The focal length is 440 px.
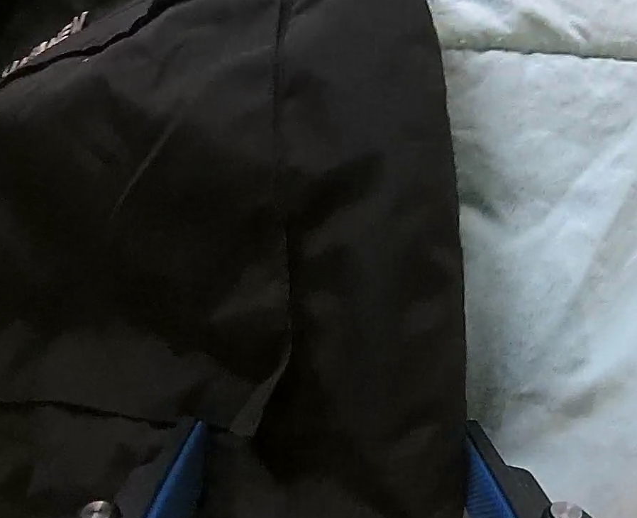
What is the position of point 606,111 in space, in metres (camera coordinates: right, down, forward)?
(0.081, -0.045, 0.101)

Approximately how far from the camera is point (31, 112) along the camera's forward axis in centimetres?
12.6

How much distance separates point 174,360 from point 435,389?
78mm

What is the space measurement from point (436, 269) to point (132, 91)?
0.107 m

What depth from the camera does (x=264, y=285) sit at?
11.7cm

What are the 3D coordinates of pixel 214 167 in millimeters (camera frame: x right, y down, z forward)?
(-29, -26, 119)

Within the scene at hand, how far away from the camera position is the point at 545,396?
0.098 meters

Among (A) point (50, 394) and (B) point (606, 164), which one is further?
(A) point (50, 394)

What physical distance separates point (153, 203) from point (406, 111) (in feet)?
0.249

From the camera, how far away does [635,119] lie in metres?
0.096

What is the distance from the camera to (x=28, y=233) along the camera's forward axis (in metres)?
0.135

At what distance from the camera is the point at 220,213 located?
11.9 centimetres

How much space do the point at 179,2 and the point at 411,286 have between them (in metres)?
0.129

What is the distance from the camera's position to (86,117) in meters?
0.126

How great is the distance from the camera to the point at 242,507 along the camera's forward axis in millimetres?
104

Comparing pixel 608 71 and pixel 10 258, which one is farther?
pixel 10 258

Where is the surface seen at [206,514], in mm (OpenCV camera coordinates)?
(-31, 69, 102)

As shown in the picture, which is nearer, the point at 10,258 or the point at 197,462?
the point at 197,462

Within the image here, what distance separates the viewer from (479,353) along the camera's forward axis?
110 mm

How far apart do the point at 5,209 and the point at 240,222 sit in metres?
0.097
